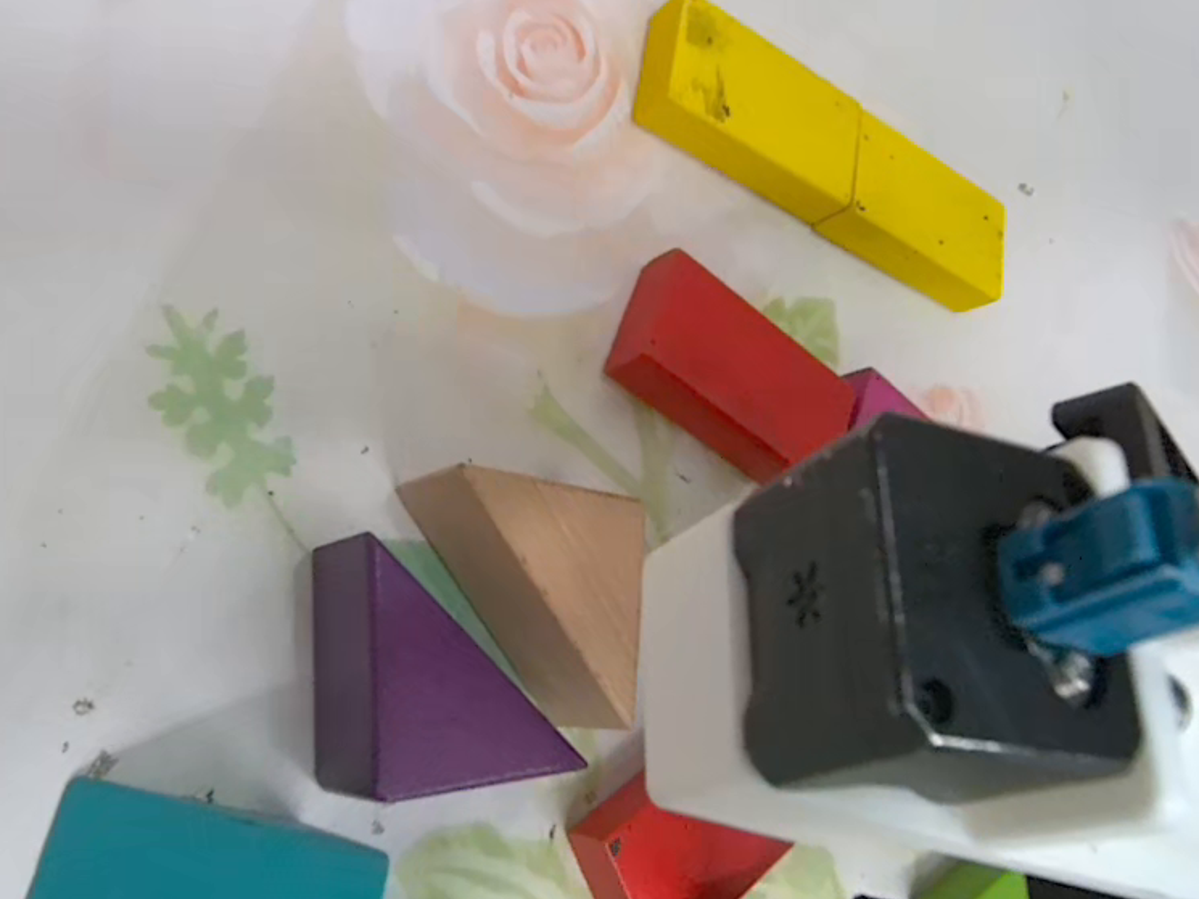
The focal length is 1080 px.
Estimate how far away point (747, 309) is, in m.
0.255
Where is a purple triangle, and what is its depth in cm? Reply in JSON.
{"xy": [425, 721], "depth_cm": 18.0}
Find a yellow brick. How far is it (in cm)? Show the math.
Position in the image: (737, 103)
Edges: (647, 45), (850, 176)
Span in the image = √((850 - 647)² + (176 - 45)²) = 242 px
Real span ≈ 6.2 cm
Distance from the camera = focal length × real span / span in the image = 1080 × 6.2 / 242 = 27.7 cm
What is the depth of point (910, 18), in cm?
33.3
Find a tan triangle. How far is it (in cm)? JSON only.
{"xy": [544, 545], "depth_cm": 19.9}
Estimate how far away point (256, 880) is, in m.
0.164
